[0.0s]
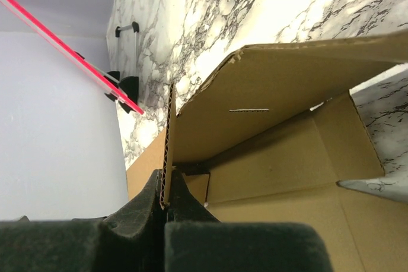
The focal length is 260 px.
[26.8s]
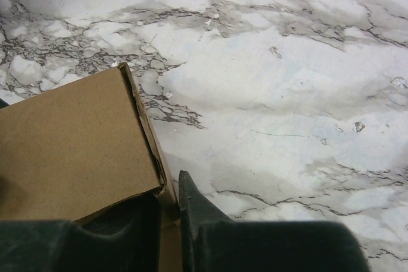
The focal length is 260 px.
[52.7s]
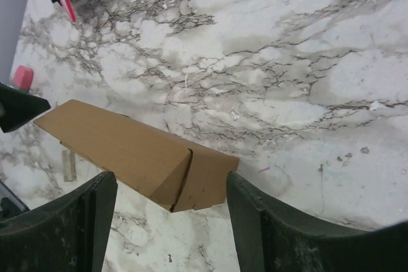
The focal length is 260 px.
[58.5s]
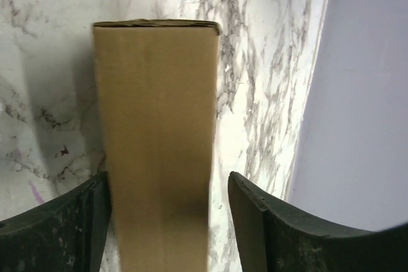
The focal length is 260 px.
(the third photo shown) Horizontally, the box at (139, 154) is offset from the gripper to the left.
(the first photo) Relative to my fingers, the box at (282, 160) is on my right.
